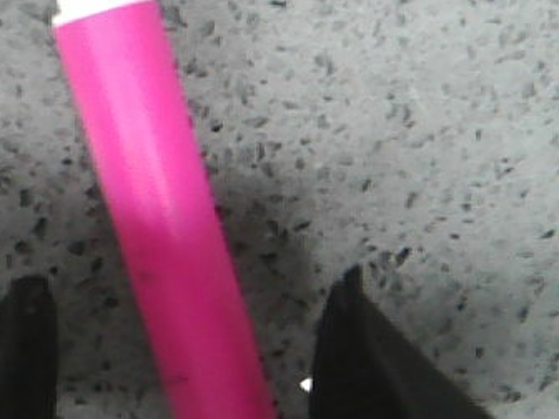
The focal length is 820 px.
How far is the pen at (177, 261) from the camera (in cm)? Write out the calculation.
Actual size ~ 1.5 cm
Endpoints: (130, 276), (227, 247)
Size in pixels = sqrt((227 - 130)**2 + (276 - 247)**2) = 101 px
Depth = focal length * actual size / size in pixels = 820 * 1.5 / 101 = 12.2 cm
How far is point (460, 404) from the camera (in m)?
0.084
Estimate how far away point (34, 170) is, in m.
0.127
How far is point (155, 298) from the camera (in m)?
0.118
